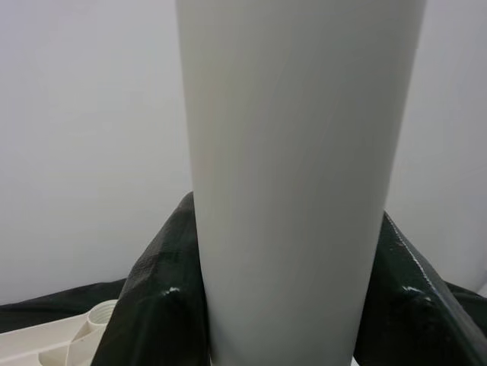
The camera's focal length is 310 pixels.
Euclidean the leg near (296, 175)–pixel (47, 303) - 22.6in
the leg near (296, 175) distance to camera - 2.2in
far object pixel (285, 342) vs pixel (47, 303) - pixel (47, 303)
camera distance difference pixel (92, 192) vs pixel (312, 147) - 17.3in
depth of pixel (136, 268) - 2.4in
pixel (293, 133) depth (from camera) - 2.1in
